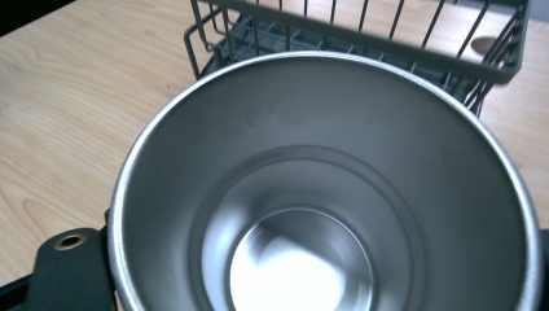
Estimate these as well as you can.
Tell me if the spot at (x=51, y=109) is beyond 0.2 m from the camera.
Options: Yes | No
Yes
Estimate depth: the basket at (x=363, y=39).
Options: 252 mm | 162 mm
162 mm
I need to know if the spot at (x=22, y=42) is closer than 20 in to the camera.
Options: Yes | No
Yes
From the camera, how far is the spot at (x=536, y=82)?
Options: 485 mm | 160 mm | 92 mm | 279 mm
279 mm
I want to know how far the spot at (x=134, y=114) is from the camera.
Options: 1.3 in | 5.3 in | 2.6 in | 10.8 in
10.8 in
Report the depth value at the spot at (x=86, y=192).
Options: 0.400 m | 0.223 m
0.223 m
